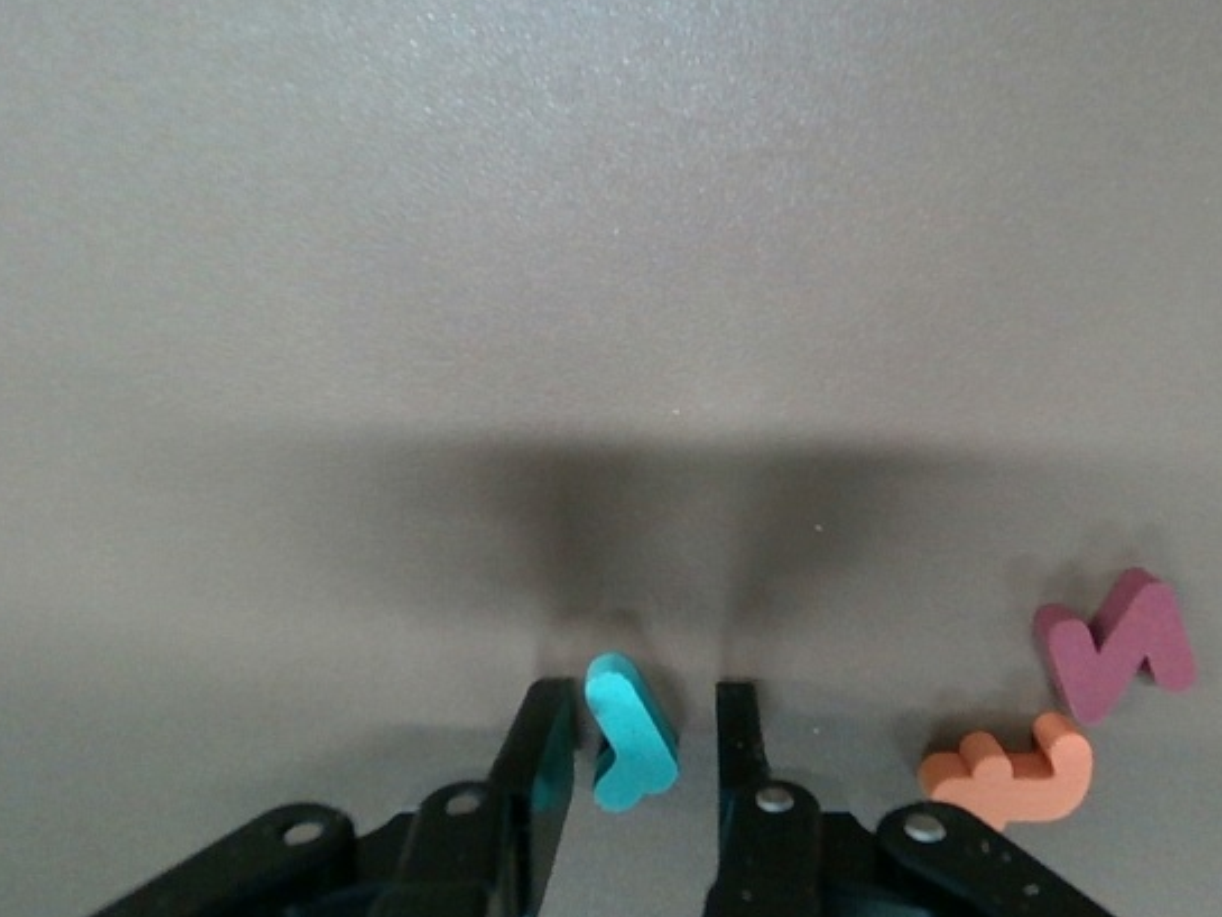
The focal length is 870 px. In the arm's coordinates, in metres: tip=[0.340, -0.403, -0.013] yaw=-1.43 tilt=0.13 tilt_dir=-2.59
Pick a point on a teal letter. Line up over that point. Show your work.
Teal letter: at (626, 732)
Where the gripper would land: (640, 732)
Gap right in the picture ≈ -0.002 m
Gap up in the picture ≈ 0.007 m
Picture right, in the arm's axes = (cos(yaw), sin(yaw)) = (cos(-1.43), sin(-1.43)) = (0.140, -0.990)
Picture up, in the arm's axes = (-sin(yaw), cos(yaw)) = (0.990, 0.140)
Move = gap right · picture right + gap up · picture up = -0.002 · (0.140, -0.990) + 0.007 · (0.990, 0.140) = (0.007, 0.003) m
Target = tip + move = (0.340, -0.403) + (0.007, 0.003) = (0.347, -0.400) m
Length of the move = √(0.007² + 0.003²) = 0.008 m
Lined up already (within 0.02 m)? 0.008 < 0.02, so yes
